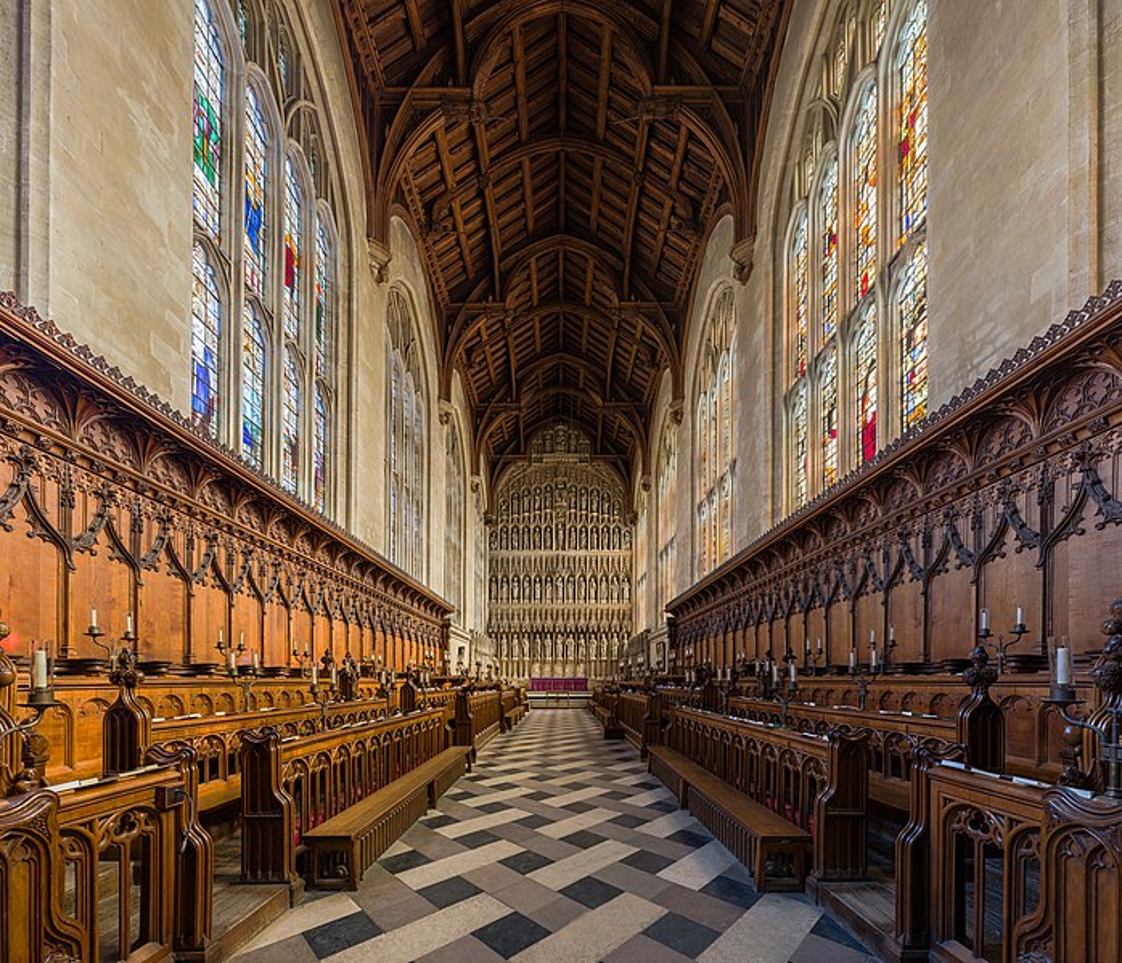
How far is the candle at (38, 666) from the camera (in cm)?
278.8
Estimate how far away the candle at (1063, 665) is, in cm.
259.8
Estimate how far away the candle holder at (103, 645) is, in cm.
517.2
